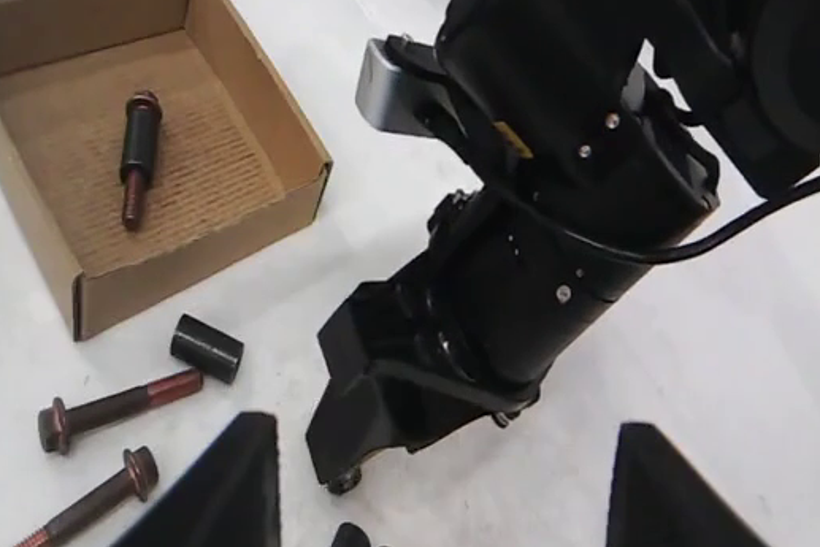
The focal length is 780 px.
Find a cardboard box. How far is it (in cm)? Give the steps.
Position in the image: (203, 251)
Edges: (0, 184), (261, 47)
Size in pixels = √((261 - 0)² + (184 - 47)²) = 295 px
Actual size ≈ 14.6 cm
Distance from the camera = focal length · actual size / size in pixels = 780 · 14.6 / 295 = 38.6 cm
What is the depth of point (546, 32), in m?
0.232
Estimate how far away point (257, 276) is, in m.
0.388
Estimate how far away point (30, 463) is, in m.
0.305
